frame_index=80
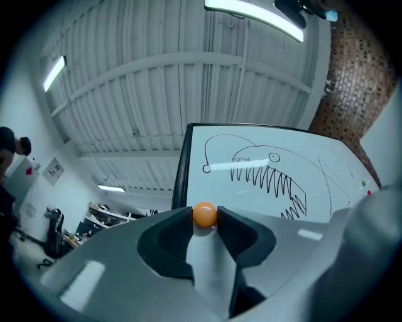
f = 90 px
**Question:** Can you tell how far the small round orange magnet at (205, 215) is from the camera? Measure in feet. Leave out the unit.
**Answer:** 0.3

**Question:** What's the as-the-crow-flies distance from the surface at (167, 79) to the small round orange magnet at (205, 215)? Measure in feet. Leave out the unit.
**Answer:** 5.0

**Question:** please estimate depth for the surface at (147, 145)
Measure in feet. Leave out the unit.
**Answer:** 5.5

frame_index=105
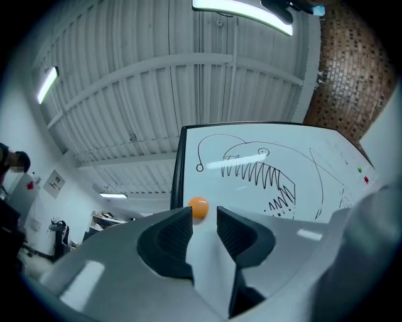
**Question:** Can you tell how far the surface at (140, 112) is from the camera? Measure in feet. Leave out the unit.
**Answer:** 4.0

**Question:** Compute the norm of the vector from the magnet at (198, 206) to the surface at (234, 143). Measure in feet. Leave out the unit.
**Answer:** 0.6

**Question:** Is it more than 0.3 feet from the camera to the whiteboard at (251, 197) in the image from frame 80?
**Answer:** Yes.

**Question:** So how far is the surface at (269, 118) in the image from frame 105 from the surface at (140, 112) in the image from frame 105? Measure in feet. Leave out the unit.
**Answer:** 7.3

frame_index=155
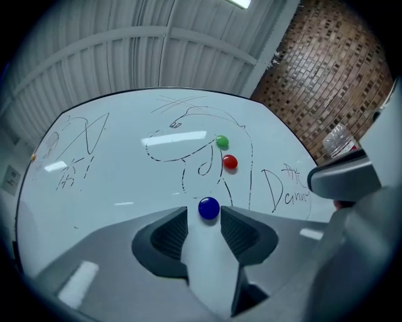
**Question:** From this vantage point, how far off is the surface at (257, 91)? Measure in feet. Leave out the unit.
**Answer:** 3.6

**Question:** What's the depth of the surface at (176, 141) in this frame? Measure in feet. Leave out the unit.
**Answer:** 0.6

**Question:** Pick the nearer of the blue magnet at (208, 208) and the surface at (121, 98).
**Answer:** blue magnet at (208, 208)

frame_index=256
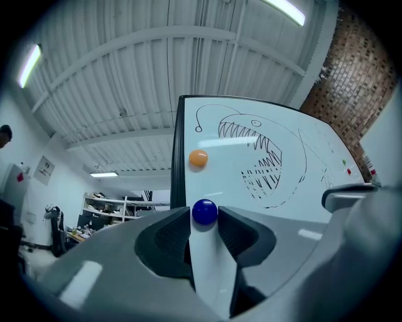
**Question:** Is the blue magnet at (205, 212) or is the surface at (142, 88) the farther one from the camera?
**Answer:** surface at (142, 88)

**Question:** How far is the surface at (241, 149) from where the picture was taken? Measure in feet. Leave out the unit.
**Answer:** 0.5

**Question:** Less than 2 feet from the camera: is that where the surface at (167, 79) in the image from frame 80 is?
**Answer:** No.

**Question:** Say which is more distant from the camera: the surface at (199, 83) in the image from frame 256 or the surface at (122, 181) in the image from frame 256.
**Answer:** surface at (122, 181) in the image from frame 256

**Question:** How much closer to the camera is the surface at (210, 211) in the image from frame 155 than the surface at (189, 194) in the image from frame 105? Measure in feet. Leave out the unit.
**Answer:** 0.1

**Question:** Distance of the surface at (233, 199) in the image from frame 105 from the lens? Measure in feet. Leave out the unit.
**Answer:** 0.4

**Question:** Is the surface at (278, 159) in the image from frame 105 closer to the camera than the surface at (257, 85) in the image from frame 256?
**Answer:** Yes.

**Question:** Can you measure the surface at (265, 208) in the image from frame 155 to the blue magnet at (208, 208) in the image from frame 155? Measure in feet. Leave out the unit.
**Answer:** 0.3

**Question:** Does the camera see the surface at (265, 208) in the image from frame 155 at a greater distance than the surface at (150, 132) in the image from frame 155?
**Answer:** No.

